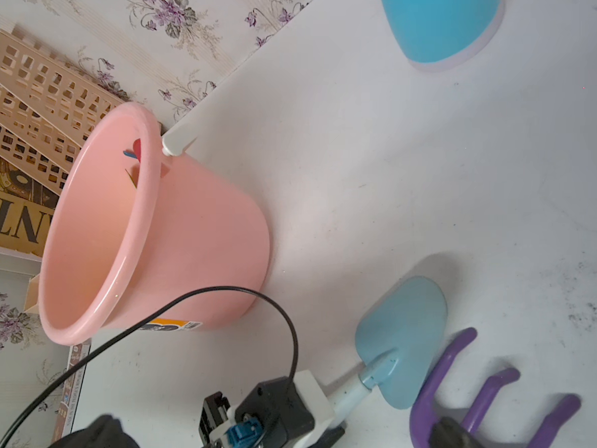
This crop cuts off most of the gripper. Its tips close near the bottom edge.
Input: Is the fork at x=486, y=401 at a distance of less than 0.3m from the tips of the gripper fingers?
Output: Yes.
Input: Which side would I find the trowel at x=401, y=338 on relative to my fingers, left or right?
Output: Right.
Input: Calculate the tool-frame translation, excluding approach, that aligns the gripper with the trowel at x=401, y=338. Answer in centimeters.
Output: Right 10.5cm / down 9.8cm.
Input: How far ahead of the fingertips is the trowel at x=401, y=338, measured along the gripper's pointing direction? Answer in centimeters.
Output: About 14.9cm.
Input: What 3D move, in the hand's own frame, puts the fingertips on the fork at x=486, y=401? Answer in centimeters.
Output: Right 13.7cm / down 9.3cm / forward 8.9cm.
